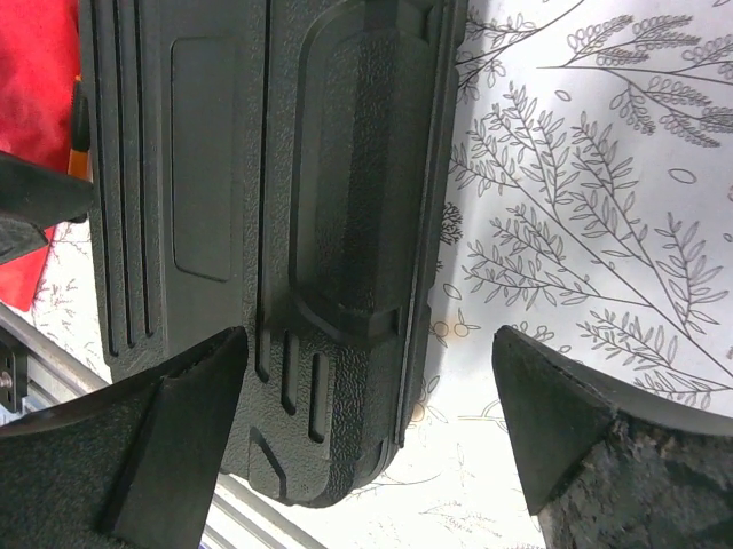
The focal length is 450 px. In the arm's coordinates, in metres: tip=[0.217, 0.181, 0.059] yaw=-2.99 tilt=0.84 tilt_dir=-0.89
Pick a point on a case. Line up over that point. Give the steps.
Case: at (270, 136)
Spot straight below the gripper: (368, 335)
Gap right in the image ≈ -0.024 m
Gap up in the image ≈ 0.063 m
Image right, in the arm's axes = (cos(yaw), sin(yaw)) = (cos(-2.99), sin(-2.99)) = (-0.989, -0.151)
Image up, in the arm's axes = (-sin(yaw), cos(yaw)) = (0.151, -0.989)
Move = gap right × image right + gap up × image up = -0.024 × (-0.989, -0.151) + 0.063 × (0.151, -0.989) = (0.033, -0.059) m
Goal = tip + move = (0.217, 0.181) + (0.033, -0.059) = (0.250, 0.122) m
Length of the move = √(0.033² + (-0.059)²) = 0.068 m
Lined up before moving (within 0.02 m)? 0.068 ≥ 0.02, so no
